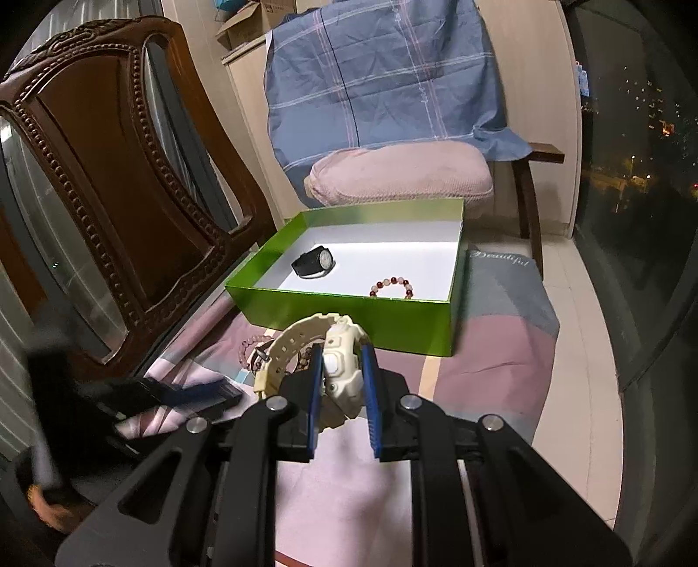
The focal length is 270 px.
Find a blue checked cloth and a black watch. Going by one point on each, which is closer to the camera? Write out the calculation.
Blue checked cloth: at (360, 73), depth ≈ 80.2 cm
Black watch: at (316, 262), depth ≈ 39.7 cm
Compare the depths: 39.7 < 80.2
Closer: black watch
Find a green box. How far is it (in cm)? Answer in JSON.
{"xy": [408, 326], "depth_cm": 22.7}
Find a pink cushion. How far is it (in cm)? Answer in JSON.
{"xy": [418, 170], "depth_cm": 45.5}
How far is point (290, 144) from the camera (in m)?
0.97
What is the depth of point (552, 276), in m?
0.80
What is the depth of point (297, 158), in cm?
97.3
